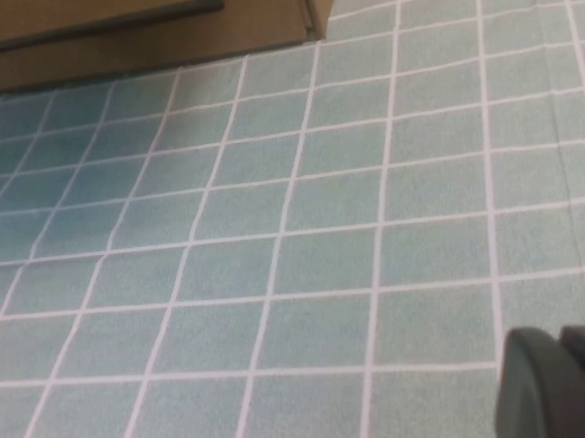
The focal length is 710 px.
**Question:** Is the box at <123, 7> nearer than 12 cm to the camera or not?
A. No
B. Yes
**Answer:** A.

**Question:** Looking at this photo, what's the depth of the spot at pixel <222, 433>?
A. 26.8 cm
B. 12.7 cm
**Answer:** A.

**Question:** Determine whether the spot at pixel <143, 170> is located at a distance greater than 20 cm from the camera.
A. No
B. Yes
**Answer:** B.

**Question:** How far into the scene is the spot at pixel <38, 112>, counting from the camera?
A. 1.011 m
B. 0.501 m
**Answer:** B.

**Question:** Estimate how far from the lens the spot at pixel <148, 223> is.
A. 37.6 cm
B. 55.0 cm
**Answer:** A.

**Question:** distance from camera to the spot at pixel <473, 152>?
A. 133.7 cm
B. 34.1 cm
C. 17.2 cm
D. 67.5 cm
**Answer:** B.

